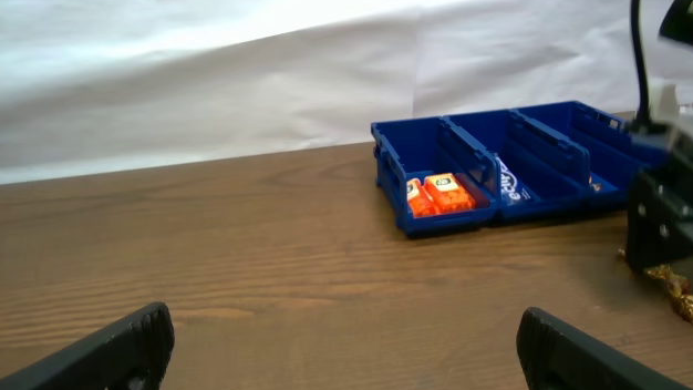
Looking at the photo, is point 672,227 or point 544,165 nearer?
point 672,227

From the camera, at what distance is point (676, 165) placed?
25.7 cm

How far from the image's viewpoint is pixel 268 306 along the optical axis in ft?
1.077

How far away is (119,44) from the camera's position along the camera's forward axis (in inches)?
20.09

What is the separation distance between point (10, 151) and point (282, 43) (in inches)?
18.71

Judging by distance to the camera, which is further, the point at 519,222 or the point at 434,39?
the point at 434,39

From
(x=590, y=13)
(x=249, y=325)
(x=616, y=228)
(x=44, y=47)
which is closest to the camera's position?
(x=249, y=325)

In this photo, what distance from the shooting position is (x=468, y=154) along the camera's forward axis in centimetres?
41.2

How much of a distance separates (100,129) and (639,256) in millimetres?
705

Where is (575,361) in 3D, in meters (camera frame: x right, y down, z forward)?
(0.045, 0.033, 0.071)

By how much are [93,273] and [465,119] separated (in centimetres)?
49.3

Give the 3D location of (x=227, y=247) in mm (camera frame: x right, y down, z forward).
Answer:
(-136, 60, 405)

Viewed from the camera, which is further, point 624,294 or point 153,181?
point 153,181

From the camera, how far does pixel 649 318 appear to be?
29.6cm

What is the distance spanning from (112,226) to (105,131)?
202 millimetres

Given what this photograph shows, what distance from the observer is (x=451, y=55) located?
57.2cm

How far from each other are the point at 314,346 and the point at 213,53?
1.462 feet

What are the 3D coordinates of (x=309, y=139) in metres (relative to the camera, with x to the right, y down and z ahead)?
(-0.064, -0.096, 0.614)

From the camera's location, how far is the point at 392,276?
35.3 centimetres

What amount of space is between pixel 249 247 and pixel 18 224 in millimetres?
341

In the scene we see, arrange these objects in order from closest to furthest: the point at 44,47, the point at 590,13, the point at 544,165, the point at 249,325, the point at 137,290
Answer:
1. the point at 249,325
2. the point at 137,290
3. the point at 544,165
4. the point at 44,47
5. the point at 590,13

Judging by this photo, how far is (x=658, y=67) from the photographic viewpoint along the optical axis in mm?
650

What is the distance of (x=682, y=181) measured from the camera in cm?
25.4
